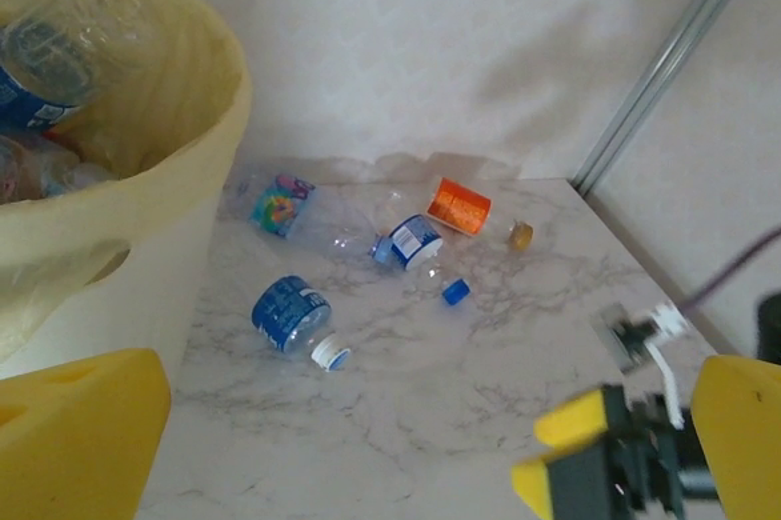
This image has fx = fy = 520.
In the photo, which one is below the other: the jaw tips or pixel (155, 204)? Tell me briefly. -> In the photo, the jaw tips are below pixel (155, 204).
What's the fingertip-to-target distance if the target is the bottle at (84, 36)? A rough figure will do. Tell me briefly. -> About 363 millimetres.
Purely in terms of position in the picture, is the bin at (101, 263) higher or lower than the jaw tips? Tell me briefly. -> In the picture, the bin at (101, 263) appears higher than the jaw tips.
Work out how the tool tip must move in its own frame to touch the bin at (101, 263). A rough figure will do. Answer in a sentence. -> Move the gripper 133 millimetres to the left, 46 millimetres down and 102 millimetres forward.
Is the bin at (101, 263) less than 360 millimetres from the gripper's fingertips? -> yes
